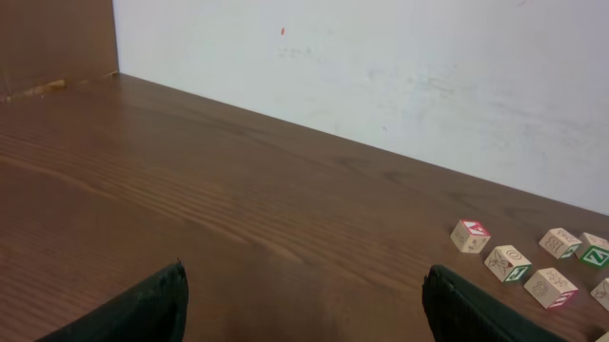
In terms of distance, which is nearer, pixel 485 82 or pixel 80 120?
pixel 80 120

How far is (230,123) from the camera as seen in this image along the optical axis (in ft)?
1.870

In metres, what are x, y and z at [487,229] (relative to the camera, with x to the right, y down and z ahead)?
(0.265, 0.085, 0.450)

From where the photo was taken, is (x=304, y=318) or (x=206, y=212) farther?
(x=206, y=212)

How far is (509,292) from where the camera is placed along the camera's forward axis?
35.0 centimetres

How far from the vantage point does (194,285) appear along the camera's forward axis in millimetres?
276

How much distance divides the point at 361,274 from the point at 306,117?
361 millimetres

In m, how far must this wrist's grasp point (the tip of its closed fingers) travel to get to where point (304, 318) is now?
0.199

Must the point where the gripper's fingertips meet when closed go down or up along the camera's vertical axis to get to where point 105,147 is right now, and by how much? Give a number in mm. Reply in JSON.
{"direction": "up", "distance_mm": 67}

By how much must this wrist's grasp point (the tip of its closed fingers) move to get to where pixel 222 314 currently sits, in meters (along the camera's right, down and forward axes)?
(-0.070, 0.087, 0.162)

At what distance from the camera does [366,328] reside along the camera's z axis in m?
0.275

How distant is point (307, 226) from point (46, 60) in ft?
1.716

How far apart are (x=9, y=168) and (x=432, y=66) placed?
60.2cm

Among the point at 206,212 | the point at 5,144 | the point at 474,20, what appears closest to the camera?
the point at 206,212

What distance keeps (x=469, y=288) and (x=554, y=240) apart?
1.542 ft

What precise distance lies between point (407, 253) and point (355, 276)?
3.36 inches

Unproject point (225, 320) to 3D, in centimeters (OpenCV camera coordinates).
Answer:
(-6.7, 12.3, 25.3)

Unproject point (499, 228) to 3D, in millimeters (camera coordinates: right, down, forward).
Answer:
(286, 85, 456)

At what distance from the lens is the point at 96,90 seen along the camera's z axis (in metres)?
0.574

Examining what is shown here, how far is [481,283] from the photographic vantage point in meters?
0.352

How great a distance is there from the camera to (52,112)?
1.562 ft

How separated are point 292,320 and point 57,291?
19.2 cm

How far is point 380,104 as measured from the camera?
0.566 metres

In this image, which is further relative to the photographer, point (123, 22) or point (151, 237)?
point (123, 22)

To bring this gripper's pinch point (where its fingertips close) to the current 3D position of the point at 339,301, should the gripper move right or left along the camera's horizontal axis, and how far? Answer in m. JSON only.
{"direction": "right", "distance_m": 0.032}

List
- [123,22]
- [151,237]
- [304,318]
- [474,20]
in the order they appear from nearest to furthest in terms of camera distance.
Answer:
[304,318], [151,237], [474,20], [123,22]

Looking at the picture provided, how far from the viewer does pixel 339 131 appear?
2.002ft
